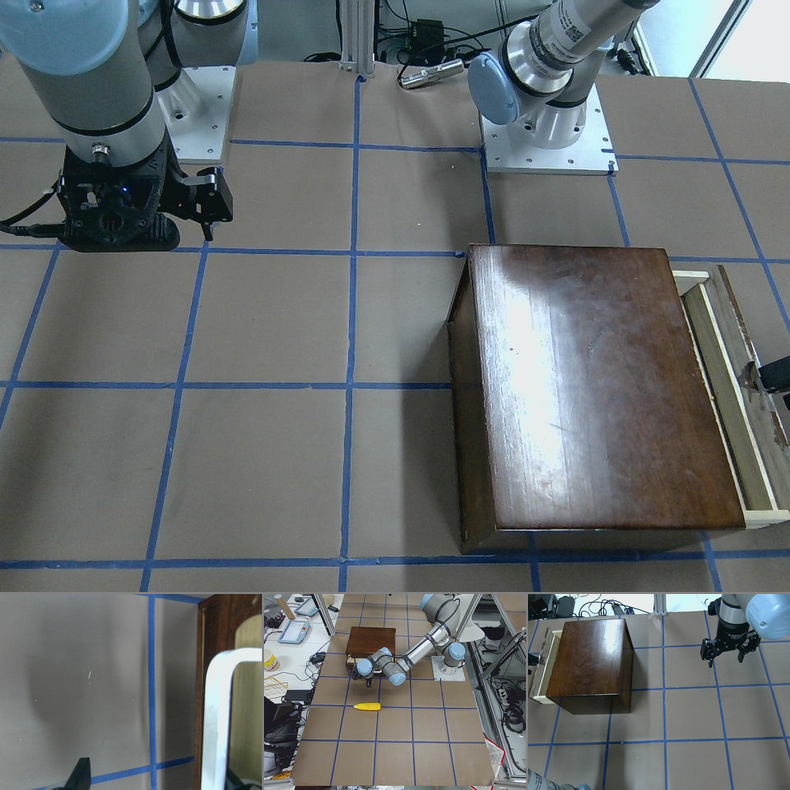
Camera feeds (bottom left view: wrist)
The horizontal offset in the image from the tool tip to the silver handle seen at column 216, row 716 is 0.046 m right.
